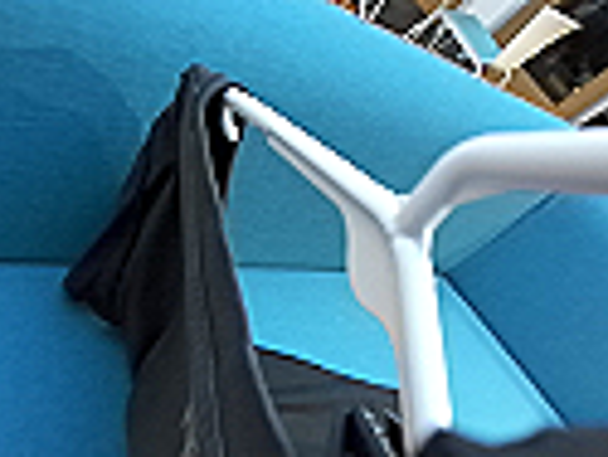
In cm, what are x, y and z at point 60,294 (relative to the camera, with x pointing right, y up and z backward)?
(-28.1, -7.6, -49.3)

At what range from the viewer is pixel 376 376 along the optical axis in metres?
0.75

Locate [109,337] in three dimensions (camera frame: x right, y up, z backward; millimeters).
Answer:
(-226, -127, -496)

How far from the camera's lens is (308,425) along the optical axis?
24.48 inches

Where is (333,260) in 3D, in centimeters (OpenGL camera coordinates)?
(5.3, -5.8, -80.1)

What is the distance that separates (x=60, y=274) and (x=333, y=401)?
1.408ft

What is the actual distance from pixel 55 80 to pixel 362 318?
2.031ft

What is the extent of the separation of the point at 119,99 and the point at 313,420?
501 millimetres

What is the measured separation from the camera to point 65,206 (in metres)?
0.45

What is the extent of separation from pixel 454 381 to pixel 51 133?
69.8cm

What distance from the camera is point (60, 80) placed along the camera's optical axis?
0.35 meters

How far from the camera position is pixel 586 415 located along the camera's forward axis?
0.83 m

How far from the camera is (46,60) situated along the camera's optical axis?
0.34m

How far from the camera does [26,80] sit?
1.120ft

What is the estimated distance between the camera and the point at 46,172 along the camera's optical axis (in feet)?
1.35

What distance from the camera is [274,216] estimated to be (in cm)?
63.8
